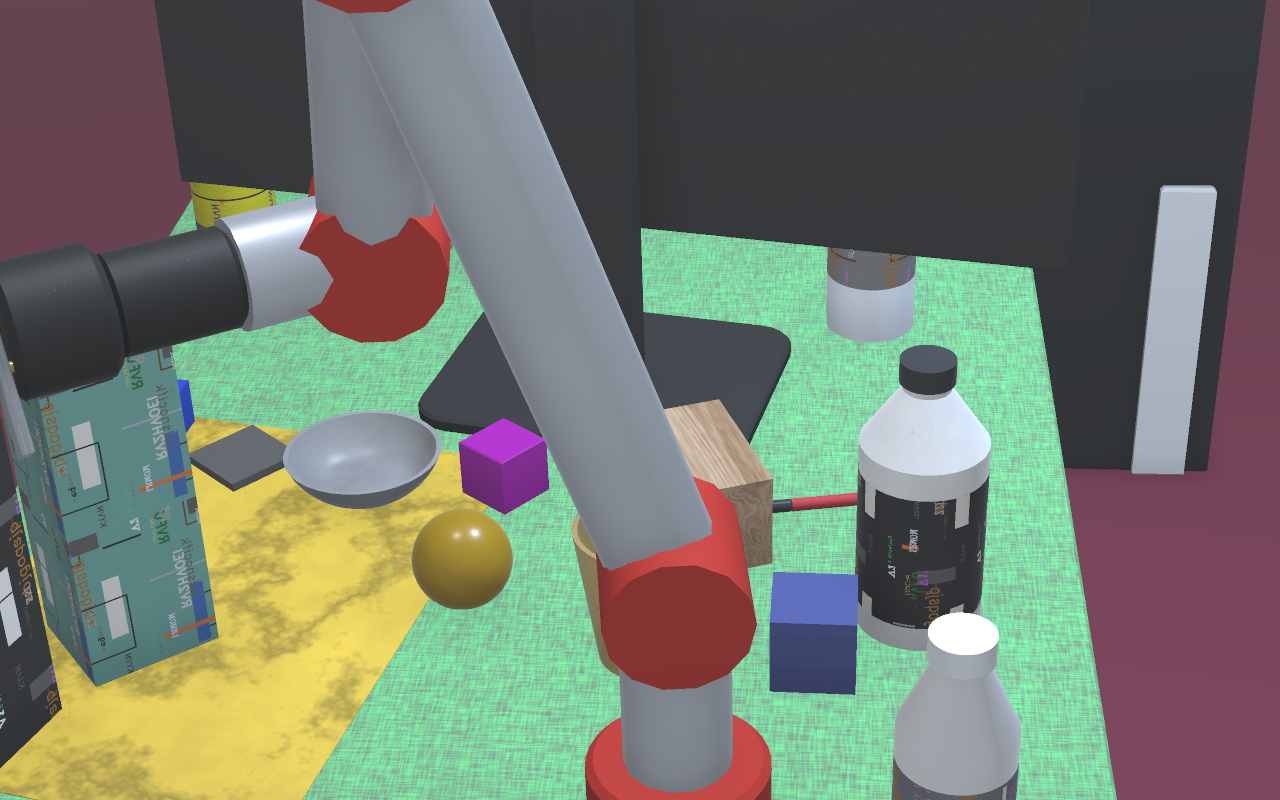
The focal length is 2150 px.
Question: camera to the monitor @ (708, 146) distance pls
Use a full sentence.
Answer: By my estimate, the monitor @ (708, 146) is 1.32 metres from the camera.

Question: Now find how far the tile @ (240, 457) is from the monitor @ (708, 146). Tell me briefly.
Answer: Straight-line distance, the monitor @ (708, 146) to the tile @ (240, 457): 0.35 metres.

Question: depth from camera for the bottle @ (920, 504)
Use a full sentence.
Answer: The picture puts the bottle @ (920, 504) at a depth of 1.12 metres.

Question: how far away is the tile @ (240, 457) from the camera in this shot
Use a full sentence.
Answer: The tile @ (240, 457) sits 1.35 metres from the camera.

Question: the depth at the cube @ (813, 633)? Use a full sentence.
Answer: In this image, the depth of the cube @ (813, 633) is roughly 1.12 metres.

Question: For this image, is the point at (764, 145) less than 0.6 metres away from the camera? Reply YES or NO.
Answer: NO.

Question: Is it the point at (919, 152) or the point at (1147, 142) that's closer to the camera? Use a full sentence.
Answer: Of the point at (919, 152) and the point at (1147, 142), the camera is closer to the point at (919, 152).

